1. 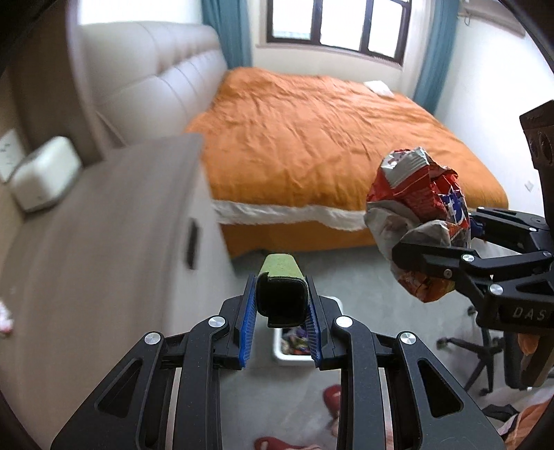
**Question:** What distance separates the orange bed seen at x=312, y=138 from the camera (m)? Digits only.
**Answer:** 0.83

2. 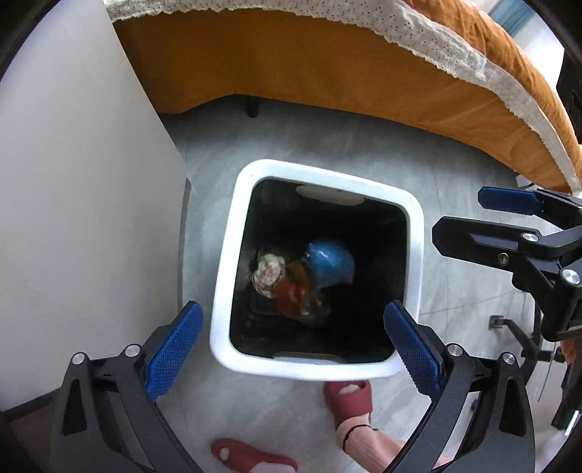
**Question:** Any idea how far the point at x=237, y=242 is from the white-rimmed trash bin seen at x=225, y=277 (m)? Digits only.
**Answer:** 0.03

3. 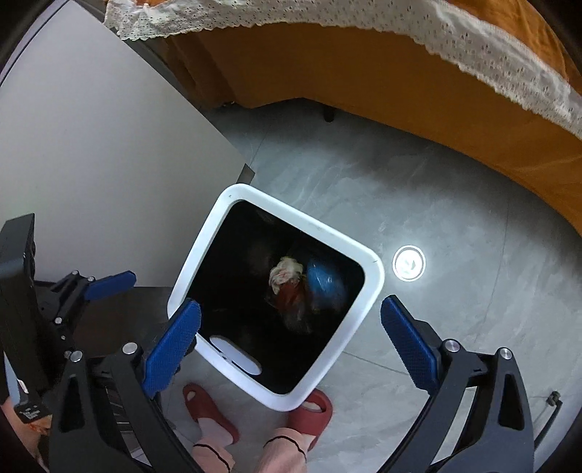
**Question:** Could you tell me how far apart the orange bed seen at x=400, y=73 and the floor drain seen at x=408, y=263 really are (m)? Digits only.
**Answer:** 0.39

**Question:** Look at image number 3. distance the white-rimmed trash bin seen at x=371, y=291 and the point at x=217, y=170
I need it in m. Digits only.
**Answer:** 0.38

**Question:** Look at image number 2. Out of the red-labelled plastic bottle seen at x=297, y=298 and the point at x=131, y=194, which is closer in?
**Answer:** point at x=131, y=194

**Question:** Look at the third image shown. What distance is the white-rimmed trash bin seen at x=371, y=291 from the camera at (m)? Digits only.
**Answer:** 0.19

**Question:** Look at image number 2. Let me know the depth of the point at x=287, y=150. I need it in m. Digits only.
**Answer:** 0.55

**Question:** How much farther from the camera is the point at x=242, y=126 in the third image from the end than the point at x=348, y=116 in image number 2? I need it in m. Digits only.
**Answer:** 0.27

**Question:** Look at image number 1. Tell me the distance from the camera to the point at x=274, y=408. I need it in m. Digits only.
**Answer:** 0.65

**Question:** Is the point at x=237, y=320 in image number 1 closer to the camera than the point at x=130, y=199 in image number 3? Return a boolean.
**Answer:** True

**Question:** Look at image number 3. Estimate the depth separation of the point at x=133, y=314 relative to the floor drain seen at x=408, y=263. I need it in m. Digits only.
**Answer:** 0.18

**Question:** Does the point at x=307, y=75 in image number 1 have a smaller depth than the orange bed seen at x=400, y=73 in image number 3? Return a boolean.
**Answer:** False

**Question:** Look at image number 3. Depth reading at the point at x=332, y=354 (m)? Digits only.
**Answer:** 0.19

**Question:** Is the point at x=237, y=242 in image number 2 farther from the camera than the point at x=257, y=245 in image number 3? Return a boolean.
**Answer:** False

